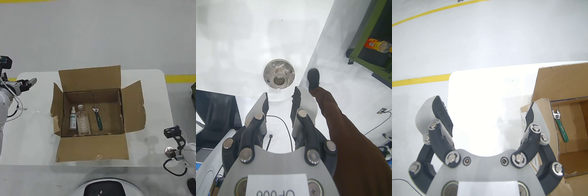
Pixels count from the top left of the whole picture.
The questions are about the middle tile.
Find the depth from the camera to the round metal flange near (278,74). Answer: roughly 14.3 centimetres
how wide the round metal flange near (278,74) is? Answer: roughly 5.6 centimetres
